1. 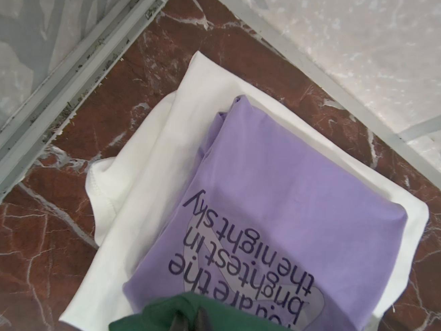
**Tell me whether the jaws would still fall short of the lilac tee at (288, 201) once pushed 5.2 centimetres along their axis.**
yes

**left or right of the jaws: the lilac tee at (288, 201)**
right

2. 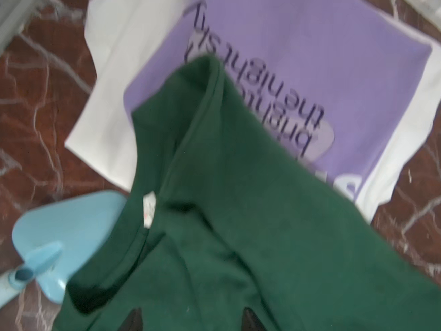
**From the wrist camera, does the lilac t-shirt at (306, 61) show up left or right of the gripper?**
right

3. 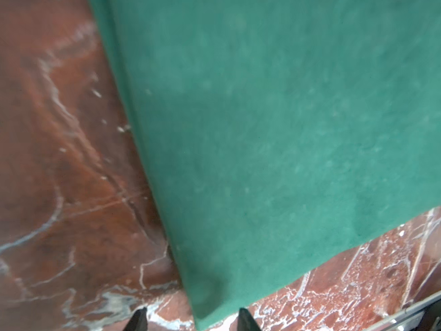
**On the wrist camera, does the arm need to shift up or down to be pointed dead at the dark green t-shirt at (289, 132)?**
up

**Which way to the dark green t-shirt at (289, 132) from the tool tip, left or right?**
right

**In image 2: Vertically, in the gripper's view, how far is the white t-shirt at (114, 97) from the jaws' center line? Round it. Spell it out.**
up by seven centimetres

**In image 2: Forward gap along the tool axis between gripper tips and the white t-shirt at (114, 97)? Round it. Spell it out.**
twelve centimetres

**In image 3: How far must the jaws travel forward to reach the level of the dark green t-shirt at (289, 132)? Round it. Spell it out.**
two centimetres

